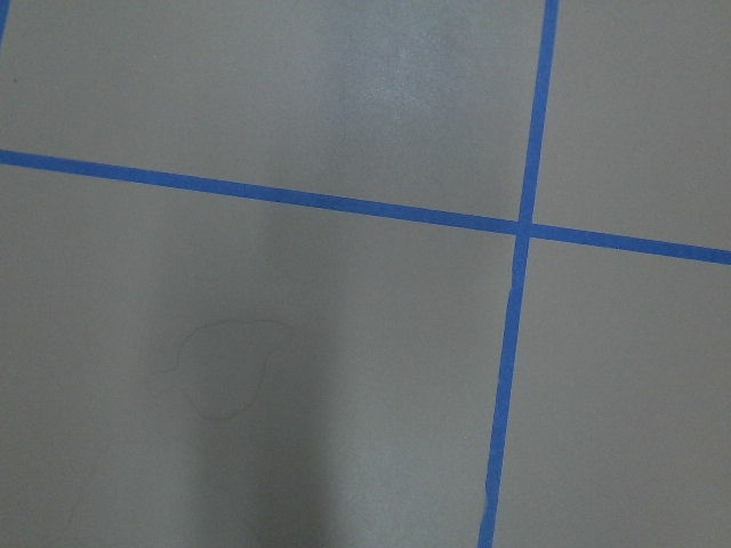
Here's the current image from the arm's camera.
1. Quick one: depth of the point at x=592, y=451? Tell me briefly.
Measured from the camera, the point at x=592, y=451 is 36.6 cm away.
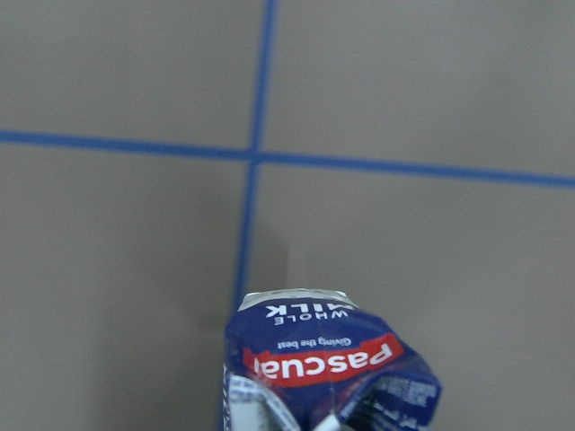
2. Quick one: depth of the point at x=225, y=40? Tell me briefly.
Measured from the camera, the point at x=225, y=40 is 35.8 cm away.
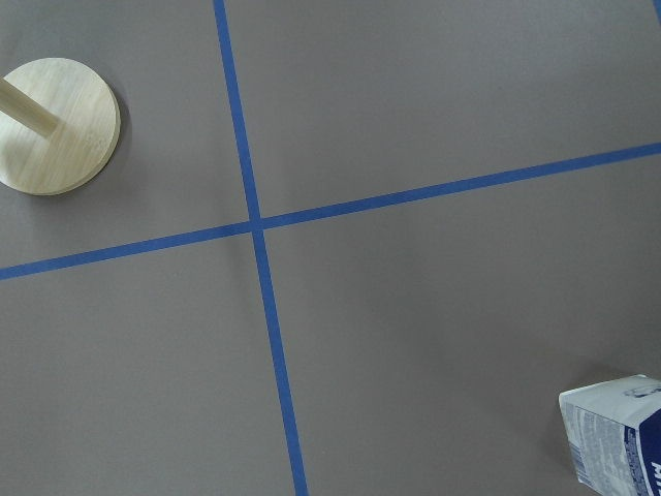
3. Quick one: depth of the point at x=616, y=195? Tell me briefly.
Measured from the camera, the point at x=616, y=195 is 41.4 cm away.
